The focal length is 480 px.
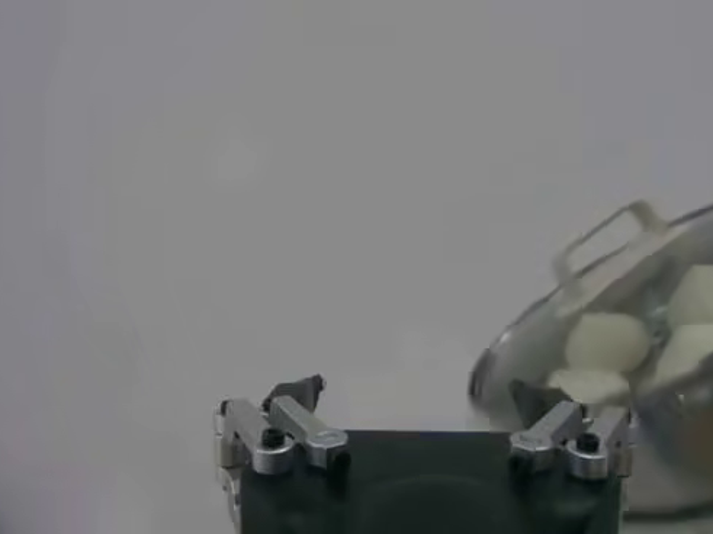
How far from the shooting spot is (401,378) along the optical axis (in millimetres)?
676

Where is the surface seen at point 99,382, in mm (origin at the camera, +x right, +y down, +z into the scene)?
(-350, 158, 683)

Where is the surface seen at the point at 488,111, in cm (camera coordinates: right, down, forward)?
(18.9, -22.2, 66.5)

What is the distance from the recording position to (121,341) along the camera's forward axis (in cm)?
68.2

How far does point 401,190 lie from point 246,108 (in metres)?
0.242

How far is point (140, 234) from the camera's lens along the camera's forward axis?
67.7cm

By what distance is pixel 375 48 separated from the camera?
670mm

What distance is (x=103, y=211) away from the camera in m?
0.675

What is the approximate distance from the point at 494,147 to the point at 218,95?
1.280 feet

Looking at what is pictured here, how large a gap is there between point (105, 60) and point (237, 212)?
265 mm

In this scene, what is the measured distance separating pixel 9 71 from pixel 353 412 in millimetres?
637

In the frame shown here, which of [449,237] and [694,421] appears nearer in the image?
[694,421]

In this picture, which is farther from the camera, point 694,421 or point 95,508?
point 95,508

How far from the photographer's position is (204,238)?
679 millimetres

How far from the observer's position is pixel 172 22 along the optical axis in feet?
2.192

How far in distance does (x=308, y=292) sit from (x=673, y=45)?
63.3cm

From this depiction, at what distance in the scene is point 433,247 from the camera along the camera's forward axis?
67.2 cm

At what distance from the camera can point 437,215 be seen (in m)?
0.671

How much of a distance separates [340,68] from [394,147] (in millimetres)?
131

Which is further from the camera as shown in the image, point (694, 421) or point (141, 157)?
point (141, 157)

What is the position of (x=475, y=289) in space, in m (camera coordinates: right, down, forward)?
(0.171, 0.032, 0.670)
